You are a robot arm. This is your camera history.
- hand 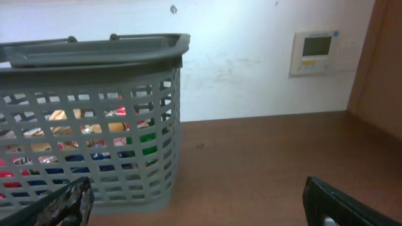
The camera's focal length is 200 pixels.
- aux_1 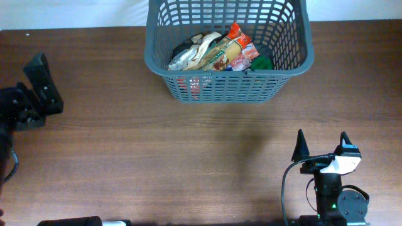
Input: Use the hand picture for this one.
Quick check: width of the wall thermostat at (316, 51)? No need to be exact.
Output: around 5 inches
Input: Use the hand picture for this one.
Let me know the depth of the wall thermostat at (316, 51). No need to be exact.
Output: around 23 inches
